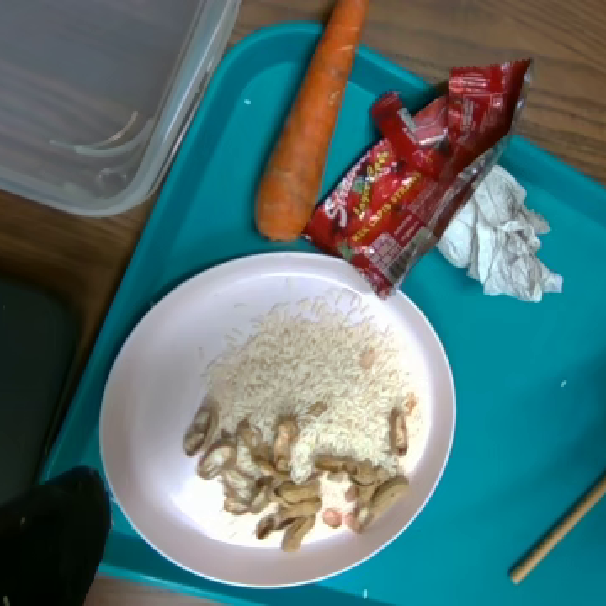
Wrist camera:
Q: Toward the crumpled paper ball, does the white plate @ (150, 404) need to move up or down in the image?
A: Up.
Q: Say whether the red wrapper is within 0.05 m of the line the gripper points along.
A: Yes.
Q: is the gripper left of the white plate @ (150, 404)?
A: No.
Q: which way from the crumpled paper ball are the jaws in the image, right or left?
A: Left.
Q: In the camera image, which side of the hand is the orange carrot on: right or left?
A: Left.
